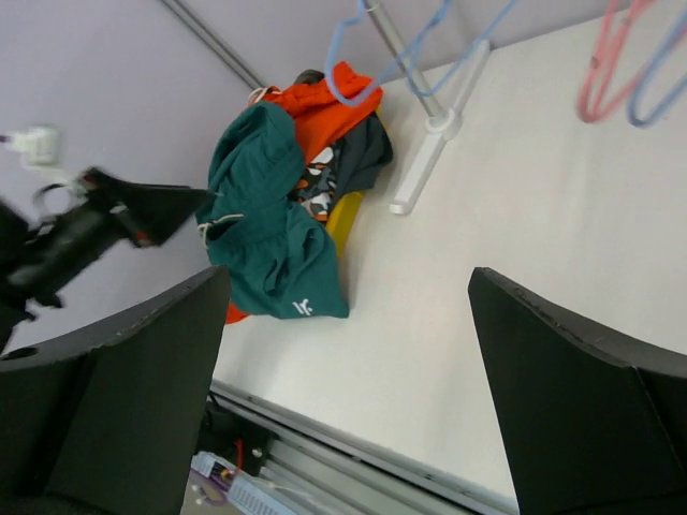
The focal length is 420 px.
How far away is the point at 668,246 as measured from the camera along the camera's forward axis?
1.514ft

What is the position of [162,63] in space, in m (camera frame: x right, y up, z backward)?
(-0.413, 0.372, -0.911)

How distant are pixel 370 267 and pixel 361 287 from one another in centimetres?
3.7

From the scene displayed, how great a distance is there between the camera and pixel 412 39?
822 mm

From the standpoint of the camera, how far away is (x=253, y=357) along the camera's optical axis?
77.9 centimetres

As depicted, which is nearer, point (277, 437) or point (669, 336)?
point (669, 336)

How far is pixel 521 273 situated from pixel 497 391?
46.0cm

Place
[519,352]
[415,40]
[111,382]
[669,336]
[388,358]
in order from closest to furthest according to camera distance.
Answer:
[111,382], [519,352], [669,336], [388,358], [415,40]

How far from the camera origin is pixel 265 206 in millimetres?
733

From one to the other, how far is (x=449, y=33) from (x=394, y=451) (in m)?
0.721

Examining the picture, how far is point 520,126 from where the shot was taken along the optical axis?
0.670 meters

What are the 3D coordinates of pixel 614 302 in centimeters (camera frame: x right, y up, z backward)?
(29.9, -7.7, -46.5)

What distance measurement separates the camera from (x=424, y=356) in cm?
57.0

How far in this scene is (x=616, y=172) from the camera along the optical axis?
541mm

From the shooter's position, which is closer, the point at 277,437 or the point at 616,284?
the point at 616,284

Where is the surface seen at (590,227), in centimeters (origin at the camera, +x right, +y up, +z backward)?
(30.4, 0.8, -52.5)

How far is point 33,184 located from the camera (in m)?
0.740

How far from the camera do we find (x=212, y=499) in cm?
63.0

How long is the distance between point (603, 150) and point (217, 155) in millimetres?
631

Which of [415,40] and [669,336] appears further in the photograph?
[415,40]

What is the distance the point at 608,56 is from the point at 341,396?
0.651 m

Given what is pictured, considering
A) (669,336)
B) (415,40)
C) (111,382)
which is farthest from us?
(415,40)

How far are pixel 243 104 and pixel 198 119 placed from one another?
5.38 inches
